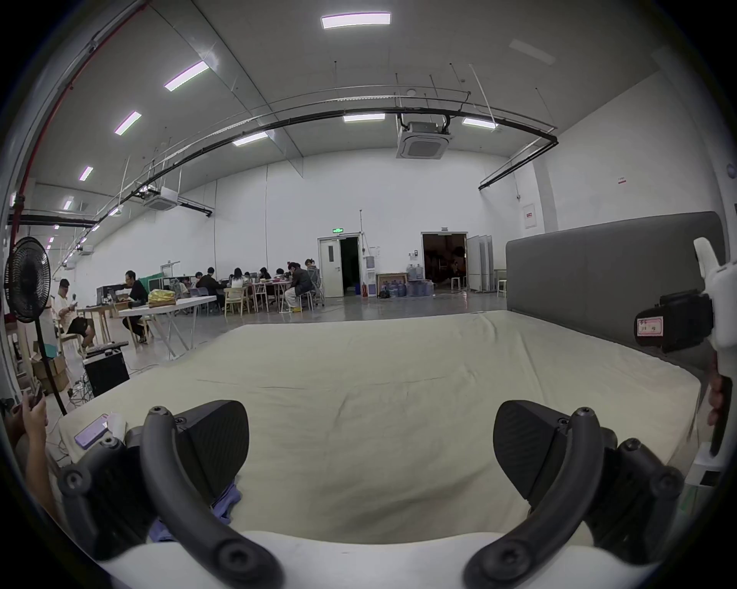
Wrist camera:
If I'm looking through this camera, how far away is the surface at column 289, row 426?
16.0 inches
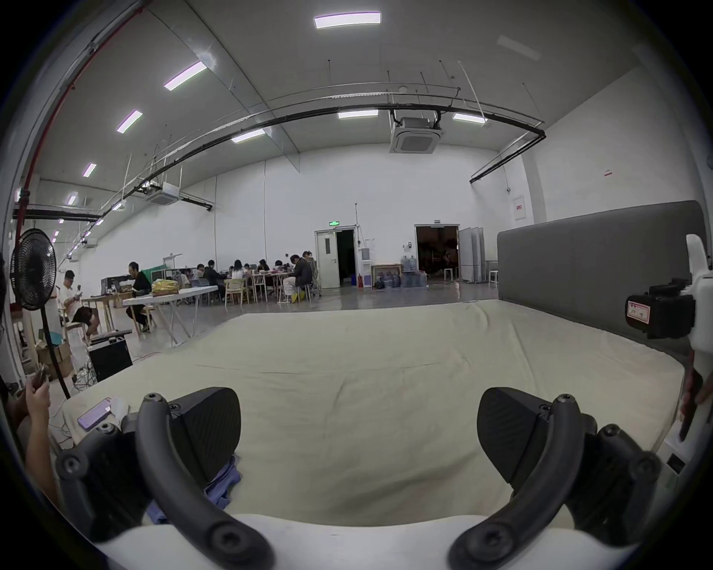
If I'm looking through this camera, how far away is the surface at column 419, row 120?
125.0 inches
